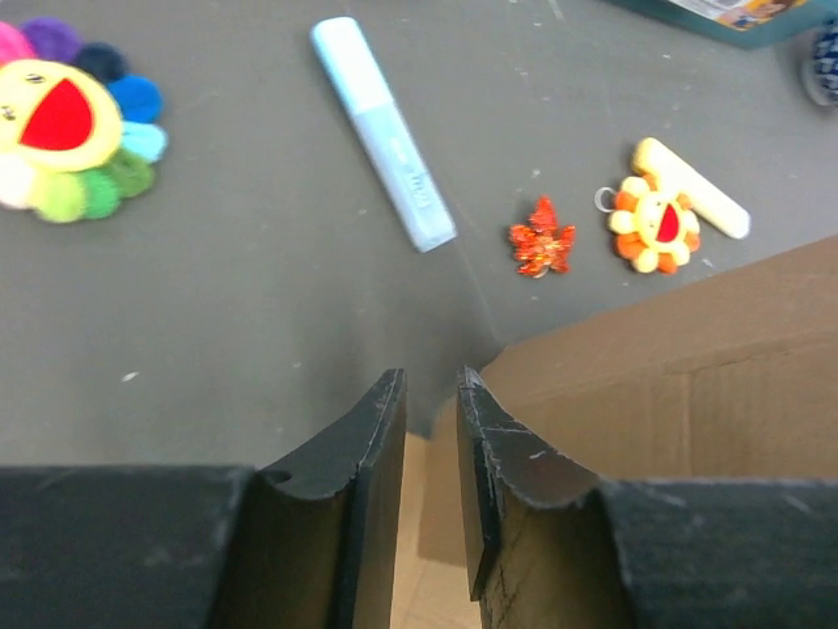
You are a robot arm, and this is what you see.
Query: If I pad the canvas so the rainbow-petalled flower toy ends up centred, which side needs no padding, right or left?
Result: right
Query: Compared with panning left, does panning the camera right carry less or more chance of the rainbow-petalled flower toy blocking the middle of the view?
Result: less
